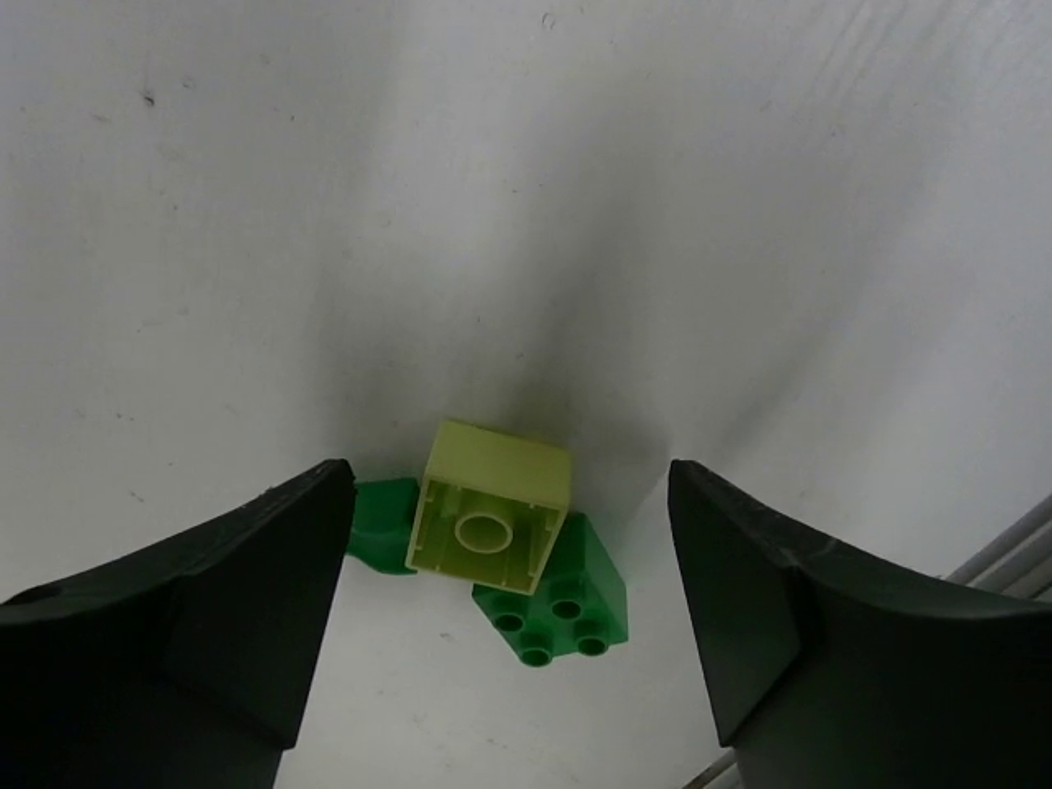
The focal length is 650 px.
width check, the yellow-green lego at (495, 492) vs 3in: is it wider
Answer yes or no.
No
Tell me the distance from the viewpoint to the yellow-green lego at (495, 492). No need to be exact.
5in
